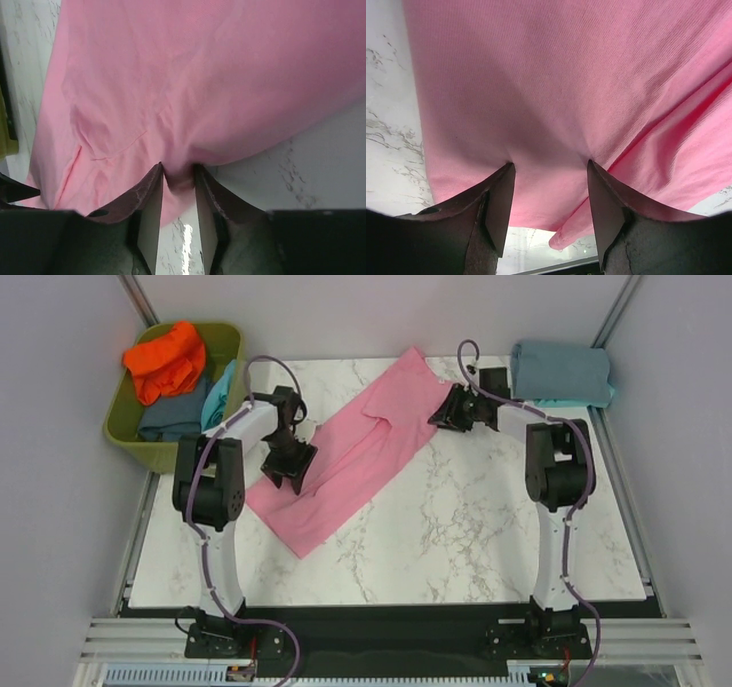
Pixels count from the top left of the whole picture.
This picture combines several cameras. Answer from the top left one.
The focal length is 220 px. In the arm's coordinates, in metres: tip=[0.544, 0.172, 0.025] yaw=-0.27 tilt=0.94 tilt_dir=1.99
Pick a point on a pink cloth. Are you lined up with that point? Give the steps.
Pink cloth: at (189, 75)
Going straight down, the gripper lands at: (180, 169)
Error right in the image ≈ 0.006 m
Error up in the image ≈ 0.061 m
Image right, in the arm's axes = (cos(yaw), sin(yaw)) = (cos(-0.27), sin(-0.27)) = (0.964, -0.267)
Image up, in the arm's axes = (-sin(yaw), cos(yaw)) = (0.267, 0.964)
Move = error right × image right + error up × image up = 0.006 × (0.964, -0.267) + 0.061 × (0.267, 0.964) = (0.022, 0.057) m
New position = tip + move = (0.544, 0.172) + (0.022, 0.057) = (0.566, 0.229) m
Length of the move = √(0.022² + 0.057²) = 0.061 m
Lined up (within 0.02 m)? 0.061 ≥ 0.02, so no
